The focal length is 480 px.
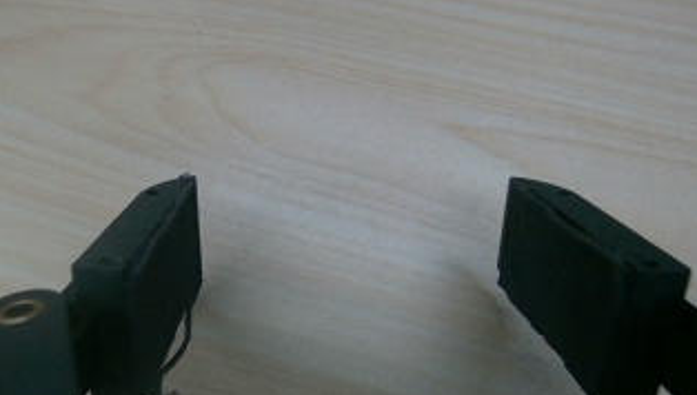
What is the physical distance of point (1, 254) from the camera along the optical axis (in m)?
0.105

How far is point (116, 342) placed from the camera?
6.3 centimetres

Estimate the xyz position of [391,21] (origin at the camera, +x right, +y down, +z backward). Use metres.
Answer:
(0.013, -0.055, -0.148)

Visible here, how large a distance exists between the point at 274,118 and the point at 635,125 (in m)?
0.099

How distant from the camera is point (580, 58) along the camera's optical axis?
0.147 m

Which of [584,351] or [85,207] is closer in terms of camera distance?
[584,351]

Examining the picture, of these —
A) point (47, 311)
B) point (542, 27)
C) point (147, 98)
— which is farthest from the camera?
point (542, 27)

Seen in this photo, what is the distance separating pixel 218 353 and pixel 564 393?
0.236ft

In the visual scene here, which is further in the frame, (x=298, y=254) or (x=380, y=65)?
(x=380, y=65)

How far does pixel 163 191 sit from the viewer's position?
0.083 m

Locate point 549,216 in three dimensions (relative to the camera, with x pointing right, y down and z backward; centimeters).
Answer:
(3.1, 0.3, -7.8)

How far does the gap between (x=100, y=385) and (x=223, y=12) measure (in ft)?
0.381

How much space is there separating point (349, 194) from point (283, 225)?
18mm

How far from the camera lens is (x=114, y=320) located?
62 millimetres

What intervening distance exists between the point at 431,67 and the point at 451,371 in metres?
0.083

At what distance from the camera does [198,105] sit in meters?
0.128

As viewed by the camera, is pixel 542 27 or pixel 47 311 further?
pixel 542 27

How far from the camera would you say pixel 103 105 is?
0.126 metres

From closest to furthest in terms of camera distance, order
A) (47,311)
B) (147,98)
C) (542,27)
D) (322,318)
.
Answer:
(47,311) → (322,318) → (147,98) → (542,27)

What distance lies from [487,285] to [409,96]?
2.16 inches

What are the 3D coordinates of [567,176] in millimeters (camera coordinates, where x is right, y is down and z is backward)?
(56, -6, -128)

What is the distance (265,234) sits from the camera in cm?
11.4

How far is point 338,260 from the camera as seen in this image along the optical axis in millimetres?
112
